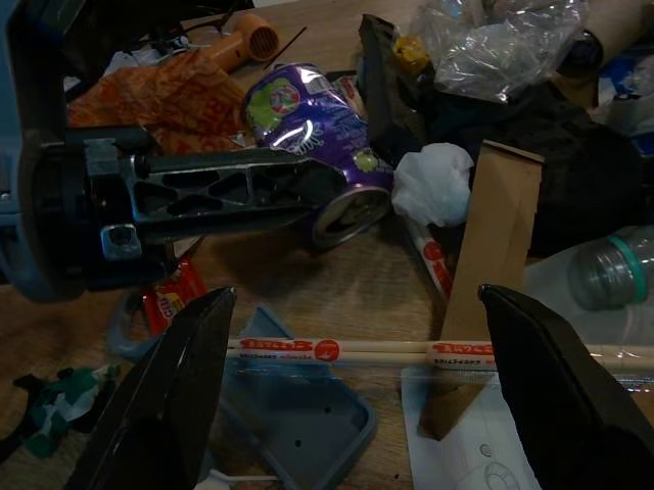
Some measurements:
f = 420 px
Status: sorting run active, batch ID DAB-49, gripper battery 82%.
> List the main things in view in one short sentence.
There is a purple drink can, wrapped chopsticks, a strip of cardboard, a blue-grey plastic tray, a clear plastic bottle, crumpled plastic and wrappers, and black gripper parts.
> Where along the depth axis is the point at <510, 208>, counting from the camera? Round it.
around 18 cm
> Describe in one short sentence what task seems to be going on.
A robot seems to be picking up or sorting assorted litter on a wooden surface.
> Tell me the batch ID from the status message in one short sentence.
The batch ID is DAB-49.
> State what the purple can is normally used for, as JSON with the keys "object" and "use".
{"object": "purple can", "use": "holding a drink"}
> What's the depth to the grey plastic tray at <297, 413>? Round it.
around 17 cm
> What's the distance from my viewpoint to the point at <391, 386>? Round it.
around 17 cm
